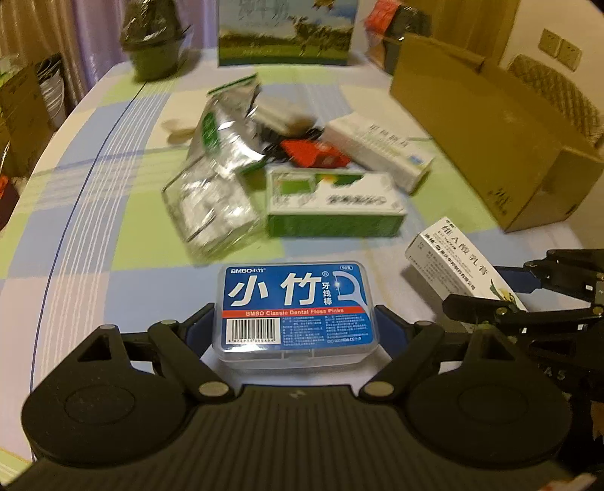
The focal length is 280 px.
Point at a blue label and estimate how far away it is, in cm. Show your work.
Pixel: (293, 308)
Endpoints: (222, 309), (367, 305)
Span in pixels = √((367 - 222)² + (309 - 305)²) = 145 px
Physical span ≈ 7.3 cm
Distance from the camera = focal length × physical span / span in pixels = 280 × 7.3 / 145 = 14.1 cm
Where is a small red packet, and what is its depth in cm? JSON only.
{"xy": [315, 153], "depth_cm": 27.1}
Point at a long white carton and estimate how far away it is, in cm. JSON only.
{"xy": [378, 151], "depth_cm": 27.8}
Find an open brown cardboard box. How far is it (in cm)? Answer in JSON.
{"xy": [491, 125], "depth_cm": 24.8}
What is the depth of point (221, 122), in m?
0.266
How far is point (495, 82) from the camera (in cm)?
38.6
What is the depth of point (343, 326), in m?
0.131
